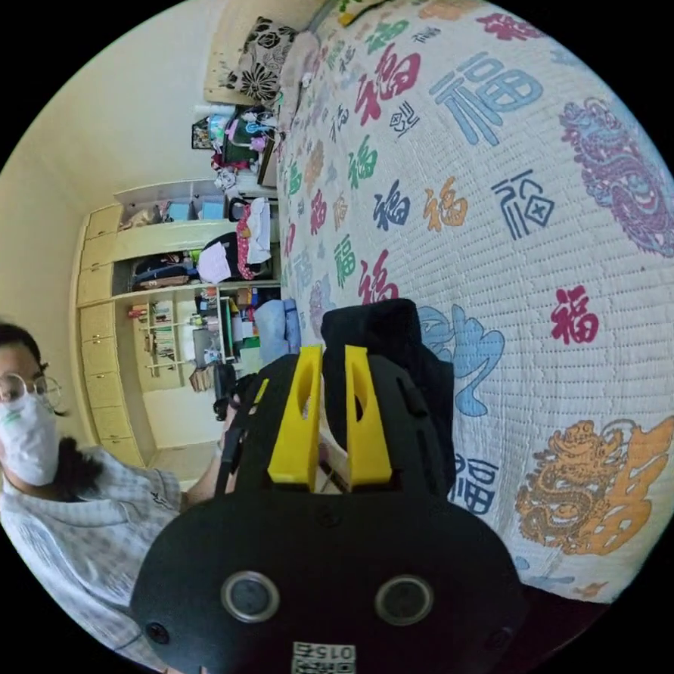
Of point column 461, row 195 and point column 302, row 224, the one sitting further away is point column 302, row 224.
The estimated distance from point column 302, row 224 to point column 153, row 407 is two hundred sixty-three centimetres.
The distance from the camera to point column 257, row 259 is one hundred twelve centimetres.
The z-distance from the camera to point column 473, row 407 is seventeen centimetres.
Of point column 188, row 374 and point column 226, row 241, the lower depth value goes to point column 226, row 241.
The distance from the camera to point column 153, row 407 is one hundred eighty-two centimetres.
